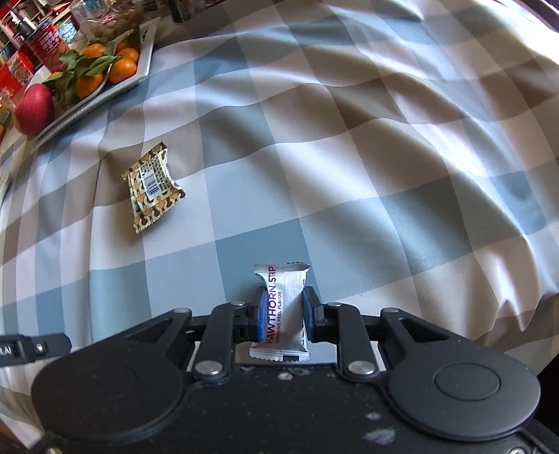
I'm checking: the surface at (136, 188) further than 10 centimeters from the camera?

yep

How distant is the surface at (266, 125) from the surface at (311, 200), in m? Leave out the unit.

0.081

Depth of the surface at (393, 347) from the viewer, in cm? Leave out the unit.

7.0

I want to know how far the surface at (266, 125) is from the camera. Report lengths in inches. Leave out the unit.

8.4

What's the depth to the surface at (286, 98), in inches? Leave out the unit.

8.7

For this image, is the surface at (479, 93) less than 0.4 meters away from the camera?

yep

